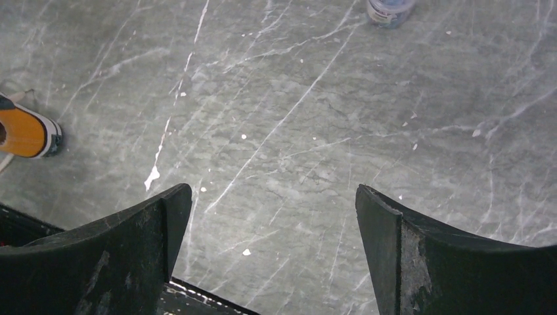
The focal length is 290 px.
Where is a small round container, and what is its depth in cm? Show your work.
Position in the image: (387, 18)
Edge pixels: (368, 14), (409, 14)
Size in pixels = 409 − 368 = 41 px
Actual size ≈ 4.9 cm
Depth = focal length × actual size / size in pixels = 290 × 4.9 / 41 = 34.7 cm
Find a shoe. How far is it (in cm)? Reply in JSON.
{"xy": [31, 137], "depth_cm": 39.7}
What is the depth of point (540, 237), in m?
0.340
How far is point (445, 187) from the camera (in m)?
0.358
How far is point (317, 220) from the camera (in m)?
0.380
